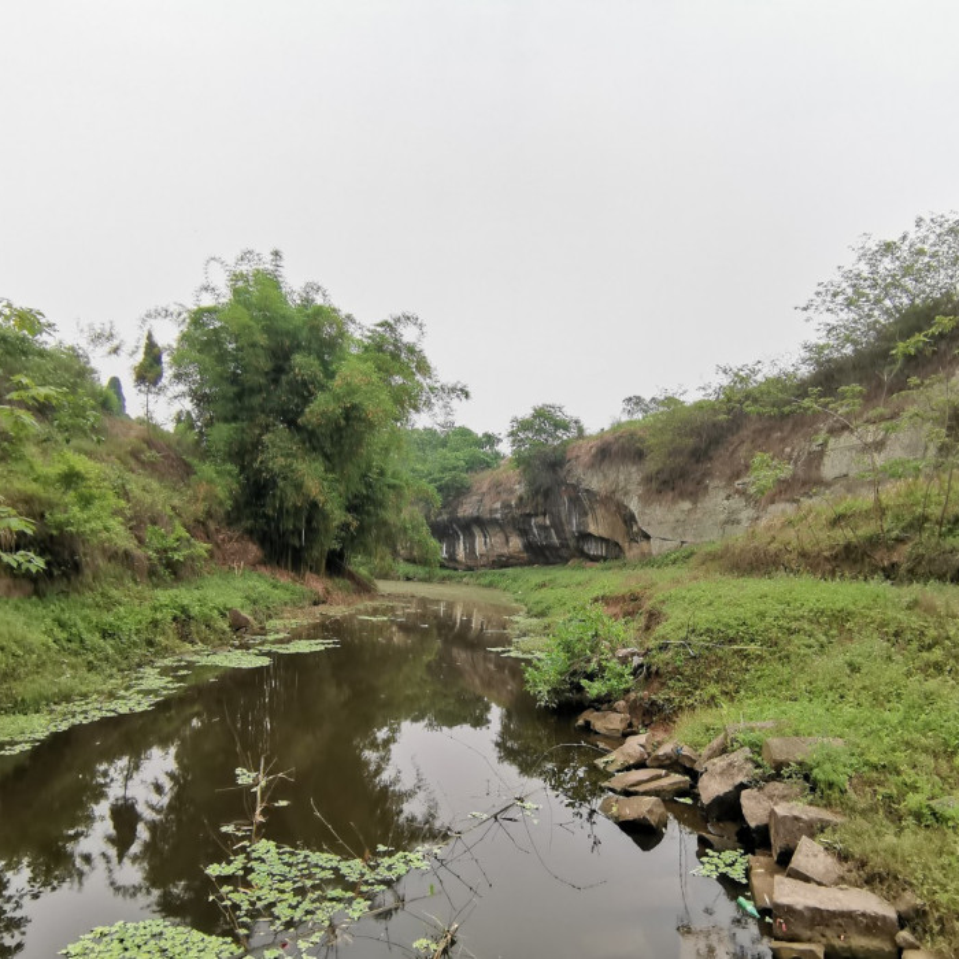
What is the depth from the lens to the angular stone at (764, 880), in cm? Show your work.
Opposite edges: (765, 855), (765, 912)
True span across the line of sight ≈ 36.8 cm
Apparent span = 912 − 855 = 57 px
Focal length ≈ 590 px
Distance from the camera = focal length × true span ÷ apparent span = 590 × 36.8 ÷ 57 = 380.9 cm
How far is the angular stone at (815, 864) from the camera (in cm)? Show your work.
Opposite edges: (793, 854), (844, 876)
True span across the line of sight ≈ 33.6 cm
Apparent span = √((844 − 793)² + (876 − 854)²) = 56 px
Distance from the camera = focal length × true span ÷ apparent span = 590 × 33.6 ÷ 56 = 354.0 cm
